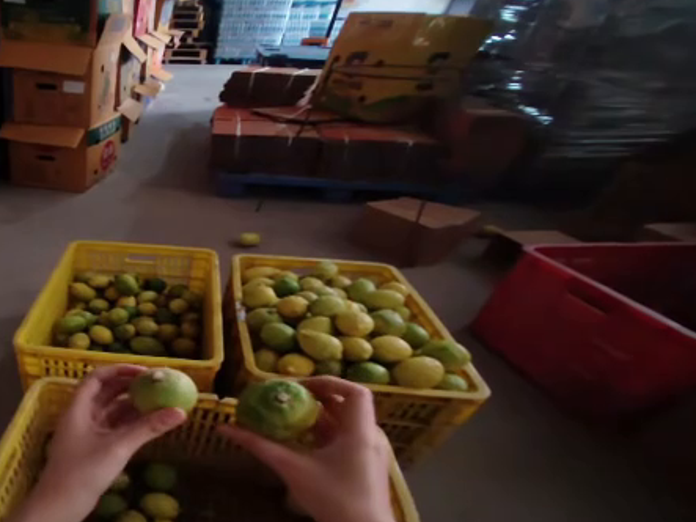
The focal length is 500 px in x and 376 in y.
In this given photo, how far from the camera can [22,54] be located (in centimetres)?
150.6

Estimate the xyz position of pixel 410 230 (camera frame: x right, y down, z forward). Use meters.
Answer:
(0.169, -0.125, 1.820)

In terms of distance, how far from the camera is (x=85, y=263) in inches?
41.67

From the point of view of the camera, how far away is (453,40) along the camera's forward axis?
248.8cm

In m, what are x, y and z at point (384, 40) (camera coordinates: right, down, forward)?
(0.116, -1.175, 2.375)

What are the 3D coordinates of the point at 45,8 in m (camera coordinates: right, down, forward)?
(-0.917, -1.136, 1.473)

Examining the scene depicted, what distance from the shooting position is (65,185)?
1796mm

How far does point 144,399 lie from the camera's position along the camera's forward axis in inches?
12.60

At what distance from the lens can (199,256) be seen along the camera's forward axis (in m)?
1.185

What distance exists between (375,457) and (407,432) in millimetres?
691

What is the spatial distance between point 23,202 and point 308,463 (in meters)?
1.774

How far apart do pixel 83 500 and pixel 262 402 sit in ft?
0.471

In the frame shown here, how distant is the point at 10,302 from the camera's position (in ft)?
3.566

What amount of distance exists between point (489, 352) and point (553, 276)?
0.920 ft

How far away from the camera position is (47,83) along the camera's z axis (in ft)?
5.319

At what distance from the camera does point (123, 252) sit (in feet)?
3.638

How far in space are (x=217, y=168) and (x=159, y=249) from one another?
1.047 metres
